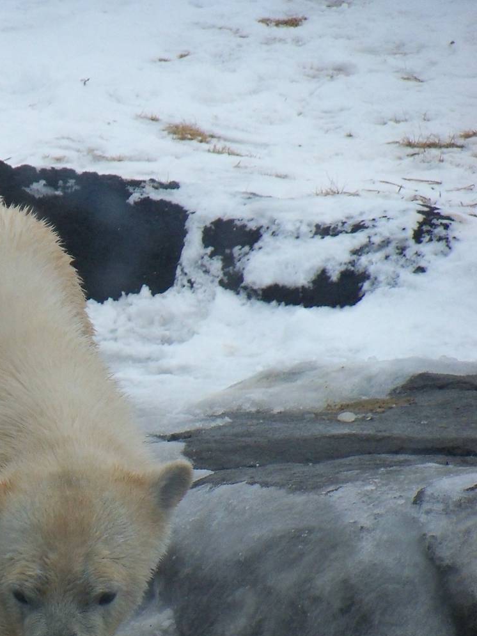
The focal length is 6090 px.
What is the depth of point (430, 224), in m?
14.06
